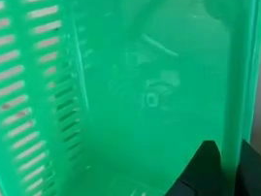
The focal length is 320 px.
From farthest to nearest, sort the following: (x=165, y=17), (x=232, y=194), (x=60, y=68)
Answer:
(x=60, y=68)
(x=165, y=17)
(x=232, y=194)

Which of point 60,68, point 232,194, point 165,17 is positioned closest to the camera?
point 232,194

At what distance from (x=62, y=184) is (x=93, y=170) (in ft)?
0.07

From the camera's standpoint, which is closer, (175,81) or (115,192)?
(175,81)

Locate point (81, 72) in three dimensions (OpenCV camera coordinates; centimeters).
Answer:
(-2.6, -1.4, 18.0)

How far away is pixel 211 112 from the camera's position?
0.16m

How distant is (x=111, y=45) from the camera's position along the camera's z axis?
0.17 m

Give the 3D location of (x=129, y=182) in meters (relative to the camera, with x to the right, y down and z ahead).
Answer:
(0.000, 0.053, 0.194)

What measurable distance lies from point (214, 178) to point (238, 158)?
1.2cm

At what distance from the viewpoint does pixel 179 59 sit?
158 mm

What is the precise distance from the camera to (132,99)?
0.18 meters

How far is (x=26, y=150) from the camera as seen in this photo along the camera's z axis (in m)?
0.17

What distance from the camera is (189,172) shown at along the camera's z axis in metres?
0.07

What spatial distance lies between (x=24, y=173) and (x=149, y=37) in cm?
9.4

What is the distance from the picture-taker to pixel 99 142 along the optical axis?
19.8cm

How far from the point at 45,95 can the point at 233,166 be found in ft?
0.39

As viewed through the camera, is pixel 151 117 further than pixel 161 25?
Yes

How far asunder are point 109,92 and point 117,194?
0.201 ft

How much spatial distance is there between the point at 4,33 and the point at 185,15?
8.2cm

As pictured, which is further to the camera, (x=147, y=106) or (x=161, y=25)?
(x=147, y=106)

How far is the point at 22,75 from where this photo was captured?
160mm

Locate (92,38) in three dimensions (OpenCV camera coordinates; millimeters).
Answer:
(-19, -32, 169)

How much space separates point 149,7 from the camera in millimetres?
151
